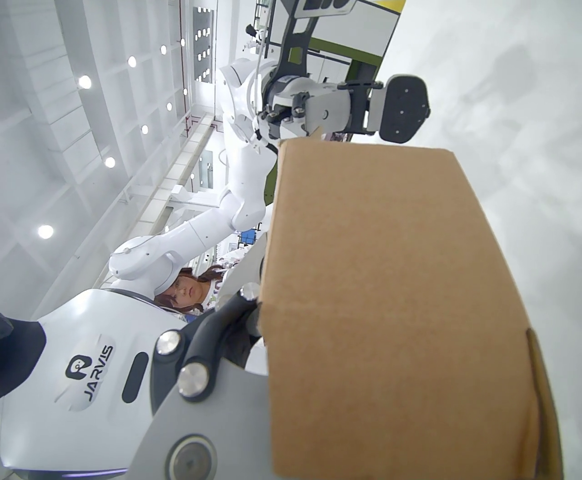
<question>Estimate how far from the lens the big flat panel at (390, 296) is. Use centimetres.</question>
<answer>6.0 cm.</answer>
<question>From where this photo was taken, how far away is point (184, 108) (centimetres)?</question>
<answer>669.2 cm.</answer>
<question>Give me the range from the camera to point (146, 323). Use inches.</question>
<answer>14.5 in.</answer>
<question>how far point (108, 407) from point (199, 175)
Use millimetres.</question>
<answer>6749 mm.</answer>
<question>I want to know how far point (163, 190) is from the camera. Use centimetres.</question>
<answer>591.0 cm.</answer>
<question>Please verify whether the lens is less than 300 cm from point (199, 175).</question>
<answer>No.</answer>
